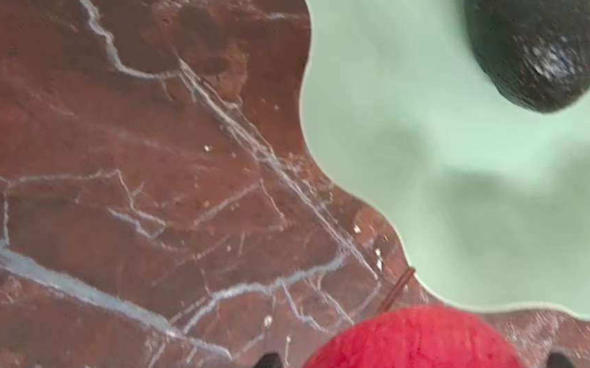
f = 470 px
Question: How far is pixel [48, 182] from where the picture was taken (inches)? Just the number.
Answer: 9.8

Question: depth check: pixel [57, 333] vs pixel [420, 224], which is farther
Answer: pixel [57, 333]

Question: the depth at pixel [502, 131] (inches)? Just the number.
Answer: 9.5

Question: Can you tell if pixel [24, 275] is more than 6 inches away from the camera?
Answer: yes

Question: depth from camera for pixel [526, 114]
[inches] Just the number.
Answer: 9.4

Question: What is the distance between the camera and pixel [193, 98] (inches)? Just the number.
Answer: 9.7

